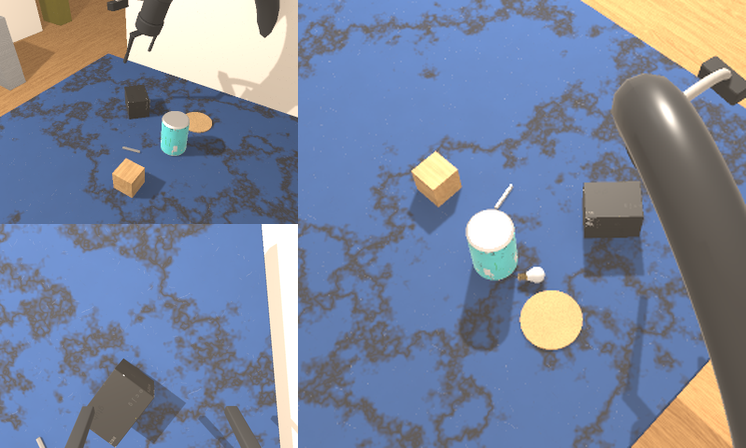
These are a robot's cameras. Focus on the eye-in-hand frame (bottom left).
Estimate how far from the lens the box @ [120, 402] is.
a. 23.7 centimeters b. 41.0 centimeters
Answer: a
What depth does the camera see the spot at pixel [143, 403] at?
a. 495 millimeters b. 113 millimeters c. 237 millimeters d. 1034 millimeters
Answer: c
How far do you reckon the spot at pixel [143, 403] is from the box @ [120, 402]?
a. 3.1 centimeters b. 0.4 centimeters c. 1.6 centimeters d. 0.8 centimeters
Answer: a
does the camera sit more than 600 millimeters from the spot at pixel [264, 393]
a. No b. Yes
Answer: a
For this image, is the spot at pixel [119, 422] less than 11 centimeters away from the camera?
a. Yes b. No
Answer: b
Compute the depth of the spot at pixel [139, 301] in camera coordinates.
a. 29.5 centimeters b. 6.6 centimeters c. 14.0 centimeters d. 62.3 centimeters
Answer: a
